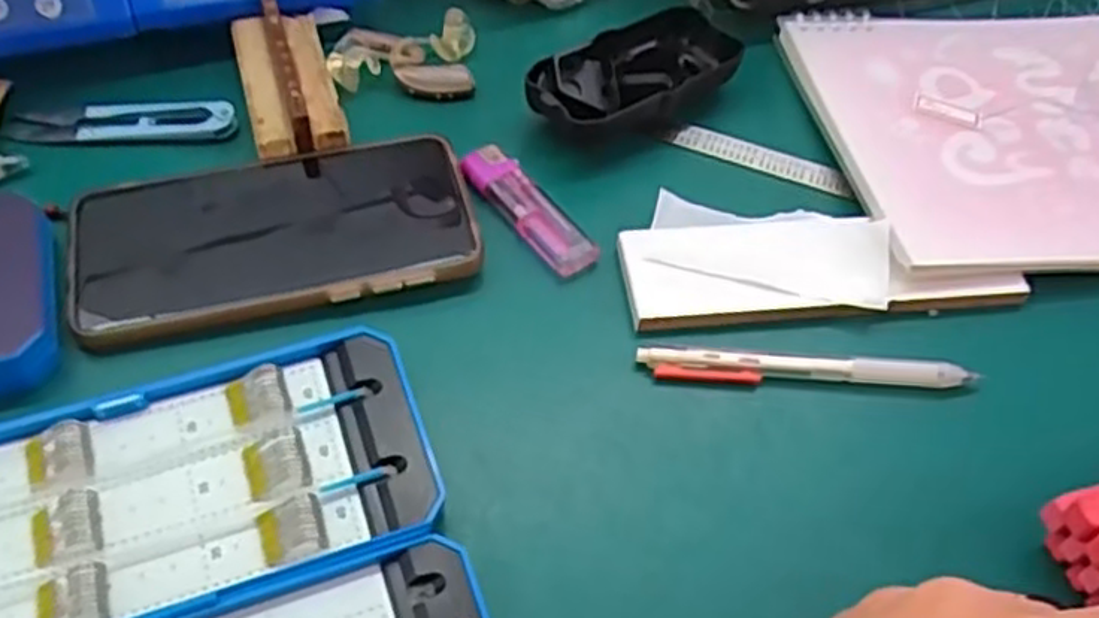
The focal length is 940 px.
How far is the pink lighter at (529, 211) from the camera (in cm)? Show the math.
Opposite edges: (472, 150), (585, 270)
Physical span parallel to the image plane: about 7.4 cm
Apparent span = sqrt((585 - 472)^2 + (270 - 150)^2) = 165 px
Depth = focal length * physical span / apparent span = 940 * 7.4 / 165 = 42.2 cm
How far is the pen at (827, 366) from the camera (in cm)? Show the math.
Opposite edges: (634, 354), (977, 377)
Physical span parallel to the image plane: about 13.9 cm
Apparent span = sqrt((977 - 634)^2 + (377 - 354)^2) = 344 px
Depth = focal length * physical span / apparent span = 940 * 13.9 / 344 = 38.0 cm
